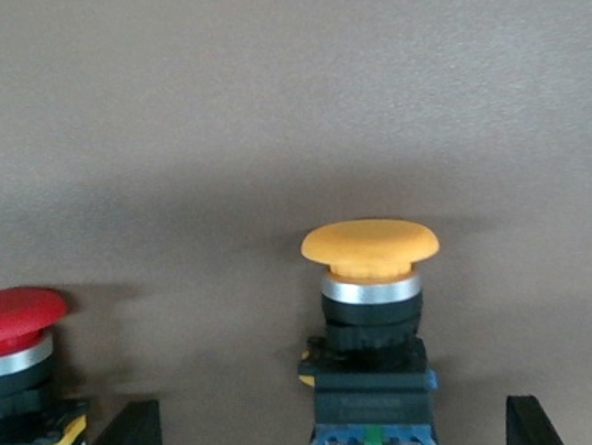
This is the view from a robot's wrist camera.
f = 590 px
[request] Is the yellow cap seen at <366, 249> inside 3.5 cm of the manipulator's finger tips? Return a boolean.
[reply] false
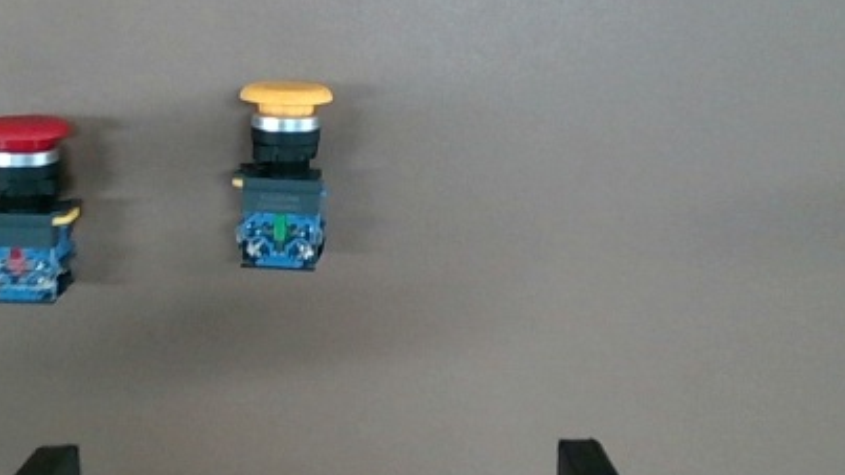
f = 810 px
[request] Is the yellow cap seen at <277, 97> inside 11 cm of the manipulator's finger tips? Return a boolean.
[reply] false
